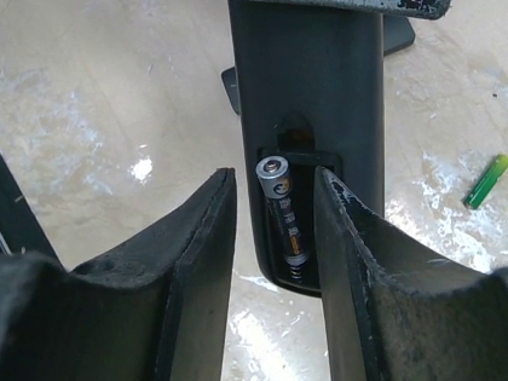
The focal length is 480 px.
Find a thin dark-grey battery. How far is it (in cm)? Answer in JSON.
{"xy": [281, 215], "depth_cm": 15.1}
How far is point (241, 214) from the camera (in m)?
0.35
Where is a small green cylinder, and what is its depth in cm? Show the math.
Position in the image: (486, 182)
Edges: (468, 207), (506, 156)
Span in pixels = sqrt((506 - 468)^2 + (207 - 156)^2) = 64 px
Actual span: about 4.5 cm
Distance from the camera = focal length * actual span / span in pixels = 480 * 4.5 / 64 = 33.8 cm
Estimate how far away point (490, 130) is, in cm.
34.5
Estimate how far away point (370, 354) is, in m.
0.06
